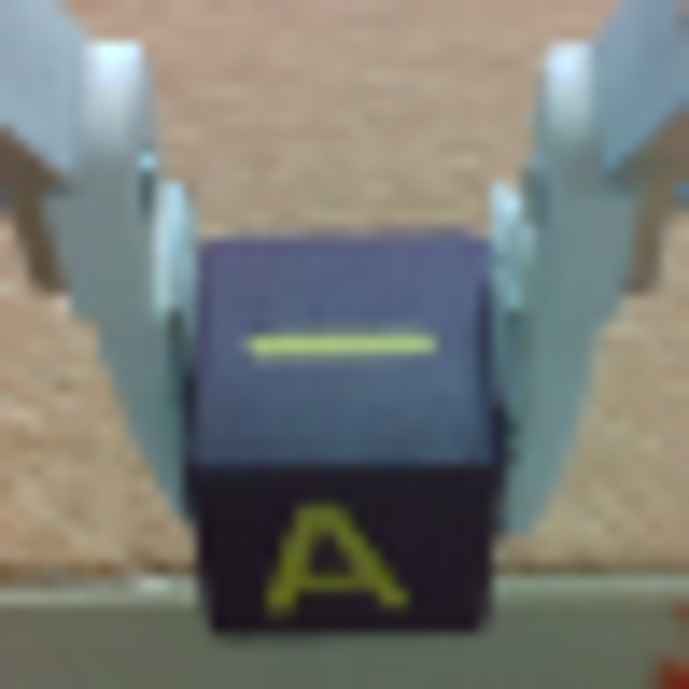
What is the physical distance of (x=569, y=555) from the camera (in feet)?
0.89

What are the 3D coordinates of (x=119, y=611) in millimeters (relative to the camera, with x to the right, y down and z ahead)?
(-39, 47, 256)

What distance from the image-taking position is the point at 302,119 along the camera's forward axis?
0.40m

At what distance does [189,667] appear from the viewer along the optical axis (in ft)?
0.88

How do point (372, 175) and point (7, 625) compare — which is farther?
point (372, 175)

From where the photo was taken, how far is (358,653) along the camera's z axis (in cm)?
27.3

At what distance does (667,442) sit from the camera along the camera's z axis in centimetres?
29.9

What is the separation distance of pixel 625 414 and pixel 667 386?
0.051 feet

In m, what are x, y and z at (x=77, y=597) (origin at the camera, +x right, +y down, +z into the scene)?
(-0.046, 0.044, 0.253)

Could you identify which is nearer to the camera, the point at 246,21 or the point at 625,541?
the point at 625,541

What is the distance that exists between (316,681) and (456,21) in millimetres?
247

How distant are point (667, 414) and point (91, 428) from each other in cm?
11.8

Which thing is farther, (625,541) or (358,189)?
(358,189)

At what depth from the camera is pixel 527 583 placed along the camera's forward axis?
0.882 ft

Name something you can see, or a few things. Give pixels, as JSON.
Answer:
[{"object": "purple block", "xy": [344, 456]}]

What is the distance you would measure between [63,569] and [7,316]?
7.3 centimetres

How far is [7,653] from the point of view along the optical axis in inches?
10.17

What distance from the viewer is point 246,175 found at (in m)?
0.37
